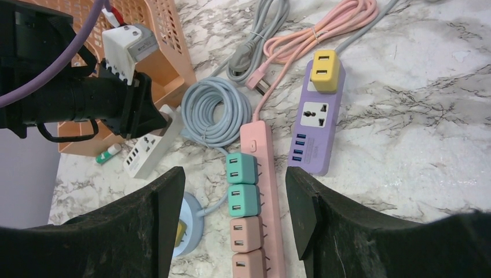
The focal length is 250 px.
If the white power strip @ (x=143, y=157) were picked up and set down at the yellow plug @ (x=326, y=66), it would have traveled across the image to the right.
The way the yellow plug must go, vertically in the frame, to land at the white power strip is down.
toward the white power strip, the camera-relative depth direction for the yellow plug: farther
